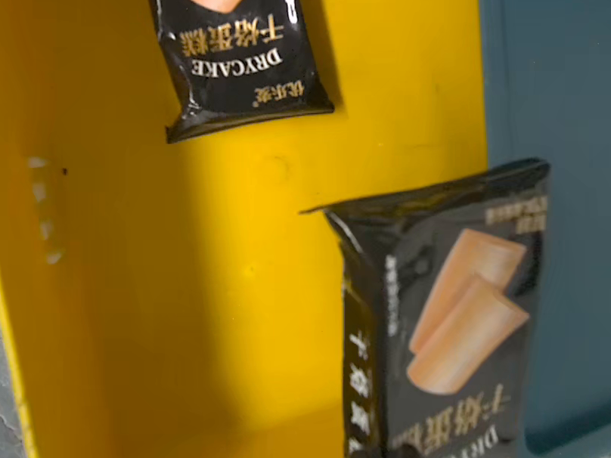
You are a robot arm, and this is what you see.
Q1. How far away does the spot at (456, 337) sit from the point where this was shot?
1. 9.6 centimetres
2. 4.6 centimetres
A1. 1

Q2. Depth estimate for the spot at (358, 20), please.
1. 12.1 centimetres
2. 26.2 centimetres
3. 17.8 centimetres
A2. 3

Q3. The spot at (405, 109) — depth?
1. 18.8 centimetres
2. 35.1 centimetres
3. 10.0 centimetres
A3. 1

